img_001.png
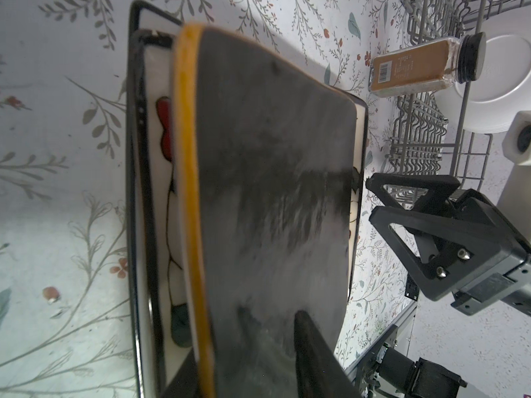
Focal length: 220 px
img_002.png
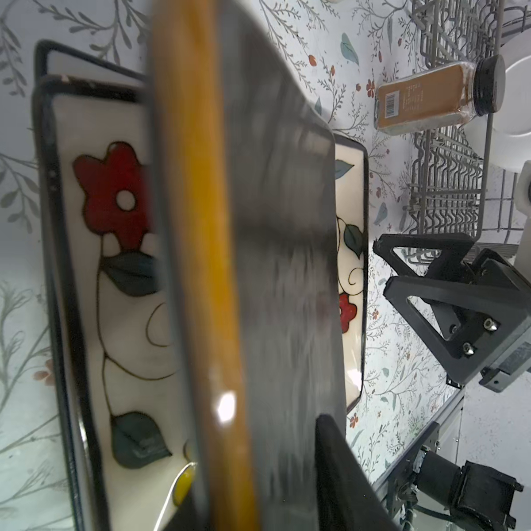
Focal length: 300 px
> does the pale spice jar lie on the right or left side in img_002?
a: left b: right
b
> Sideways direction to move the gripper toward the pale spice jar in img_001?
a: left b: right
b
